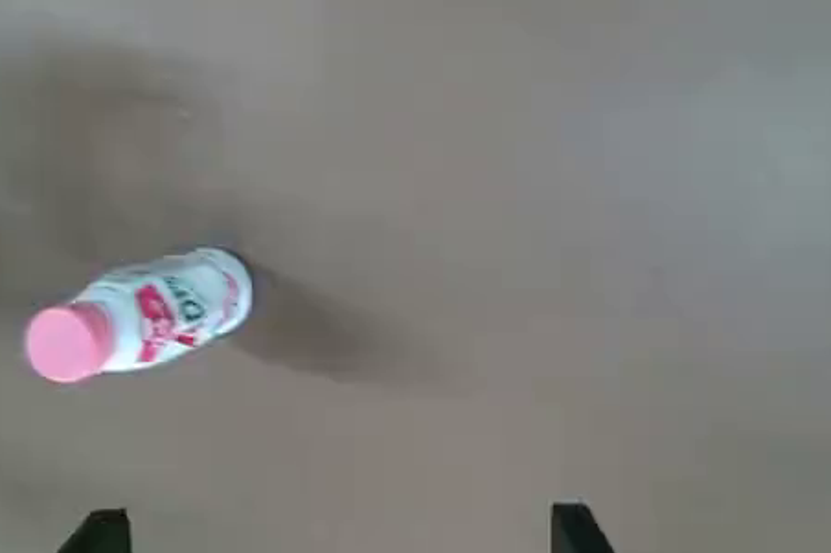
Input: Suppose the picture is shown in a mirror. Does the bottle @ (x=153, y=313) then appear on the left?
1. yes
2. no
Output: 2. no
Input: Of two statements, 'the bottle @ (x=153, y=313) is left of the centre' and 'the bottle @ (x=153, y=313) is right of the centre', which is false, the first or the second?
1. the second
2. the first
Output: 1. the second
